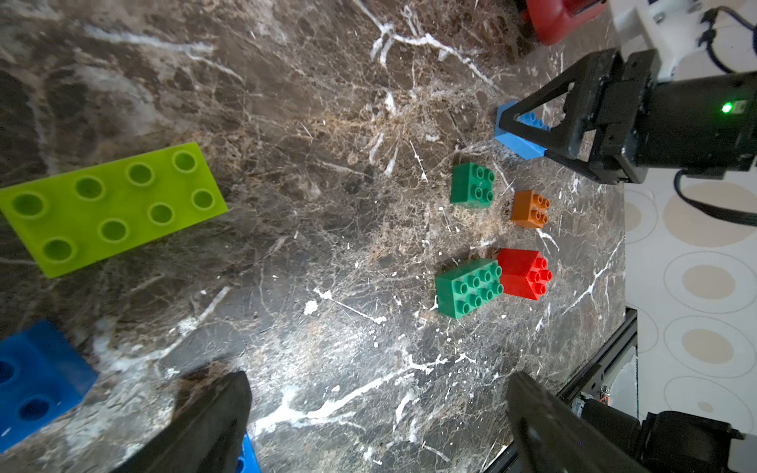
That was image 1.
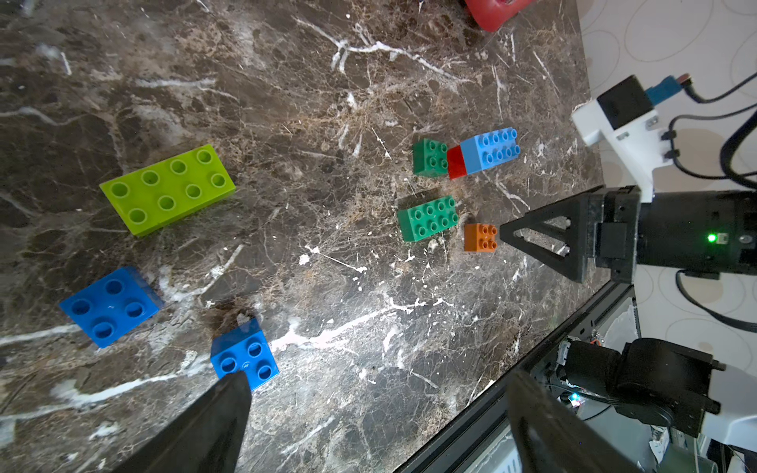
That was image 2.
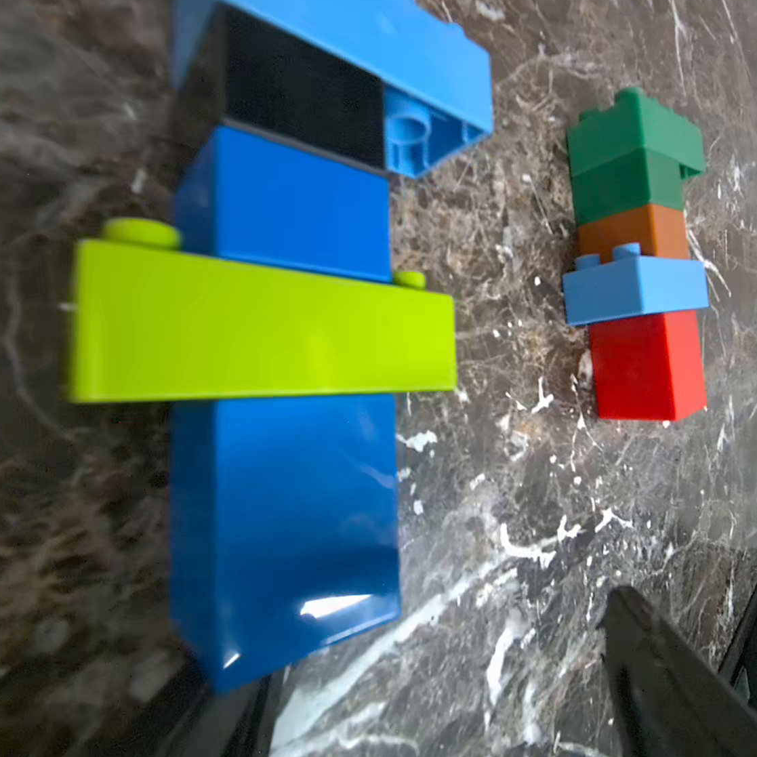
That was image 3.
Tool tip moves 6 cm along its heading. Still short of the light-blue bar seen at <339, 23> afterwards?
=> no
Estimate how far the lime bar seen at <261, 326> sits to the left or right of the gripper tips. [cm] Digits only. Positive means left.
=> 2.7
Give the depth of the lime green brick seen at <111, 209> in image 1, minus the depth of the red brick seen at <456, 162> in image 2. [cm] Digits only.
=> -19.4
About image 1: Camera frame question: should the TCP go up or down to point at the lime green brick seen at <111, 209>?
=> up
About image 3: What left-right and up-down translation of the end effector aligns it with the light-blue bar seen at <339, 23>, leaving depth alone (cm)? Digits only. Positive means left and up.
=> (1.8, 10.1)
